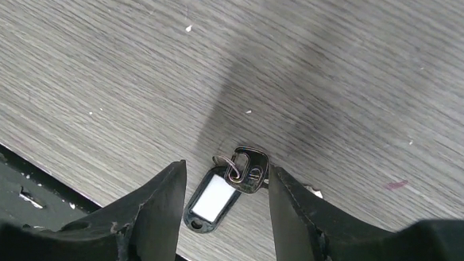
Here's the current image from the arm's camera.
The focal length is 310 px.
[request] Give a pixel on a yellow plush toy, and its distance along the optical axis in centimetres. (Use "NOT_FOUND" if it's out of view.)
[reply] NOT_FOUND
[request] Point to a dark tag, then give the depth in centimetres. (Use "NOT_FOUND" if it's out of view.)
[reply] x=210, y=204, 17.7 centimeters
